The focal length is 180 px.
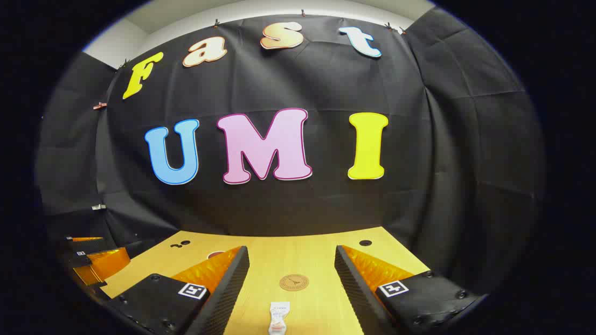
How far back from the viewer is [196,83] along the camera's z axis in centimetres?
59.6

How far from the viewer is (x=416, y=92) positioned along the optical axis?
64.6 centimetres

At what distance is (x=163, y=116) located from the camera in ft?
1.977

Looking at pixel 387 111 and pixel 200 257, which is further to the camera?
pixel 387 111

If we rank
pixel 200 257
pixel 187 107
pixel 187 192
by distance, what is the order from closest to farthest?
pixel 200 257 → pixel 187 107 → pixel 187 192

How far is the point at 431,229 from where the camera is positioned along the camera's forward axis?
58.9cm

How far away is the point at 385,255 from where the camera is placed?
1.661 feet

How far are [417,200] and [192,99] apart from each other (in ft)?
3.844

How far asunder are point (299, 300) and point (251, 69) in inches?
36.84

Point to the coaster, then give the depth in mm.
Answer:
[293,282], 421 mm

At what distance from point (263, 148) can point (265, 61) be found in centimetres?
44.3

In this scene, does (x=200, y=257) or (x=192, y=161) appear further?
(x=192, y=161)

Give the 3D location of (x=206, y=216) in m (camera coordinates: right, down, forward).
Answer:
(-0.440, 0.269, 0.726)

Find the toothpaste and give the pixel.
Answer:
(277,321)

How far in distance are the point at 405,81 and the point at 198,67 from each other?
0.998 m

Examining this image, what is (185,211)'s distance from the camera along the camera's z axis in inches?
28.05

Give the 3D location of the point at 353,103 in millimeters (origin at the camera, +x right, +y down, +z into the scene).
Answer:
(229, -300, 646)

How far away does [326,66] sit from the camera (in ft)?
2.039

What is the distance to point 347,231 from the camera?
2.494ft
